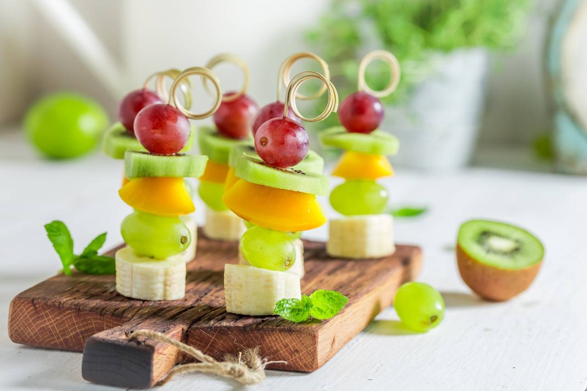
Q1. At what distance from the camera does the white ceramic pot appear? A rough figure will do.
A1. 97 centimetres.

Q2. What's the distance to the fruit skewer near [274, 207] from the camera position? A rough figure will do.
A2. 54 centimetres.

Q3. Distance of the blurred green fruit from the lens? A rough figure will do.
A3. 97 centimetres.

Q4. What's the straight distance from the blurred green fruit near [65, 125] over to the yellow fruit piece near [274, 207]? A rough figure will do.
A4. 46 centimetres.

